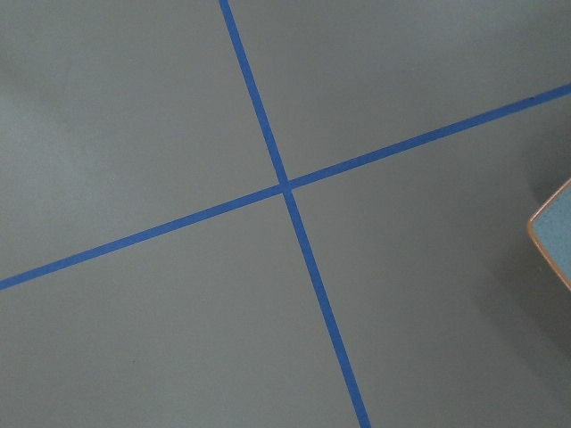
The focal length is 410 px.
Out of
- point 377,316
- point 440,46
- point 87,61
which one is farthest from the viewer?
point 87,61

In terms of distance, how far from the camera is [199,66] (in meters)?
0.465

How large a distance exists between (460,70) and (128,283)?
416 millimetres

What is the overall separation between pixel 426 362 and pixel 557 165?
233mm

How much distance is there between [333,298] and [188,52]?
1.035 feet

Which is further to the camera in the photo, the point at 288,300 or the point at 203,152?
the point at 203,152

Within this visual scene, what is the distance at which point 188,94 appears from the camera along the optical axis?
462 millimetres

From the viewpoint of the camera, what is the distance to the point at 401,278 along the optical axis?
412 millimetres

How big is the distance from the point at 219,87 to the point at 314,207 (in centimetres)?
17.0

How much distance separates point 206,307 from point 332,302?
0.426 ft

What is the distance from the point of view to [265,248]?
431 mm

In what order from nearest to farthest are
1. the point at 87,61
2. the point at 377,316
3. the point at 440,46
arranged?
the point at 377,316
the point at 440,46
the point at 87,61

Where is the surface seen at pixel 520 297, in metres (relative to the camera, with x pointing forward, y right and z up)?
(0.397, 0.226, -0.078)

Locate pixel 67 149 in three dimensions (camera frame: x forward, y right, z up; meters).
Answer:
(0.469, -0.247, 0.075)

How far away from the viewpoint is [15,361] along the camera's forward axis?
444 mm

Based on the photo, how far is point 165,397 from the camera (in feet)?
1.385

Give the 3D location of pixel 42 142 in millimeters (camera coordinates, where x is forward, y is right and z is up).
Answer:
(474, -279, 84)

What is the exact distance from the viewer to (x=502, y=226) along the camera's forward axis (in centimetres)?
40.7

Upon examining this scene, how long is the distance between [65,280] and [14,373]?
112 millimetres

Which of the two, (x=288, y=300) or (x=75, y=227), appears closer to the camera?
(x=288, y=300)

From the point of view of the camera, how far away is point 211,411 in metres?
0.415

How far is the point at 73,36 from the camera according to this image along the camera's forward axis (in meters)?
0.487
